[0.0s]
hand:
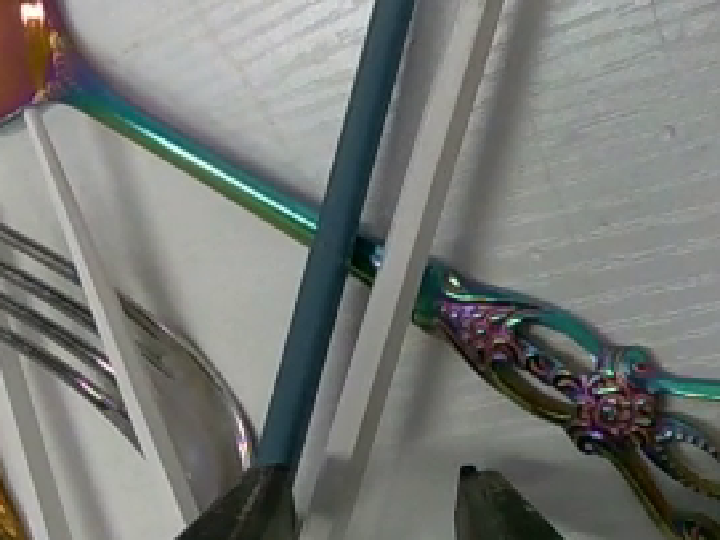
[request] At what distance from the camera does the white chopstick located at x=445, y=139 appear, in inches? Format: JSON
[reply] {"answer_in": 5.7}
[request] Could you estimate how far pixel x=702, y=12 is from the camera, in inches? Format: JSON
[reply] {"answer_in": 4.9}
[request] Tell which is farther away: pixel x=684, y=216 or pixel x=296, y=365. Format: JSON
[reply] {"answer": "pixel x=296, y=365"}
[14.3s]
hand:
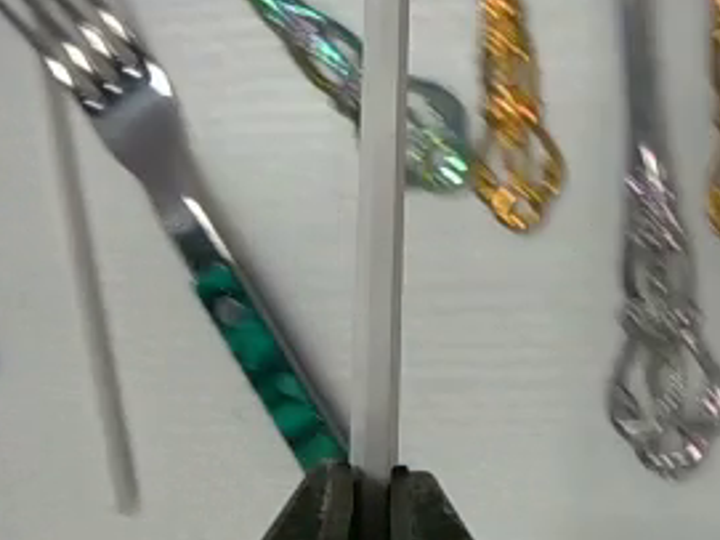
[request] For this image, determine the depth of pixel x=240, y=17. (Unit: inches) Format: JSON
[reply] {"answer_in": 10.5}
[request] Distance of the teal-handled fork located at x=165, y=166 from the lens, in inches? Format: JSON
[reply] {"answer_in": 10.7}
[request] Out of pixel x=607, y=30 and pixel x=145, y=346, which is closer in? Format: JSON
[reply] {"answer": "pixel x=607, y=30"}
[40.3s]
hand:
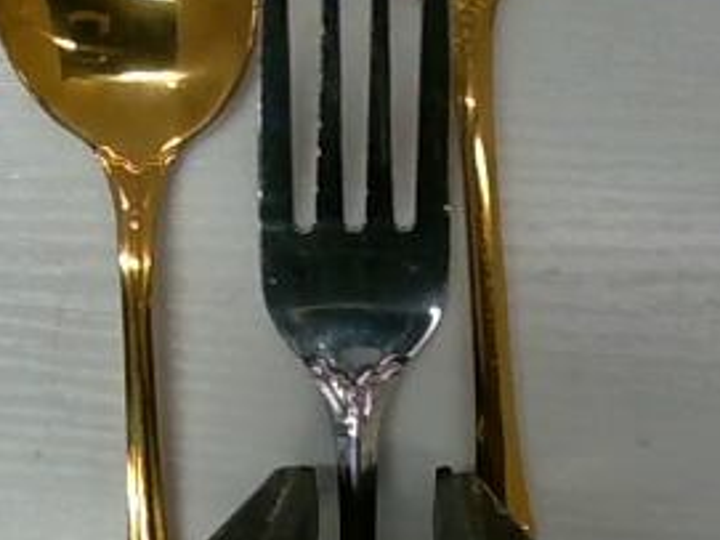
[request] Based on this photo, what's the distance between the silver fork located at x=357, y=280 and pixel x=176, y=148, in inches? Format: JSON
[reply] {"answer_in": 1.2}
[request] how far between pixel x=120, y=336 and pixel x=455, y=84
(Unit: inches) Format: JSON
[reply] {"answer_in": 2.3}
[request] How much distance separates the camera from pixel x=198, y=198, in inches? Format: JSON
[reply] {"answer_in": 5.7}
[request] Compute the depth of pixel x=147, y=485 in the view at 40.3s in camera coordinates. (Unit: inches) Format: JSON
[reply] {"answer_in": 5.8}
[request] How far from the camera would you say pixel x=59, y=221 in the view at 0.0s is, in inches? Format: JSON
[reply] {"answer_in": 7.2}
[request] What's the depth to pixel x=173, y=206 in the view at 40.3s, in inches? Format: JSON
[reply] {"answer_in": 5.7}
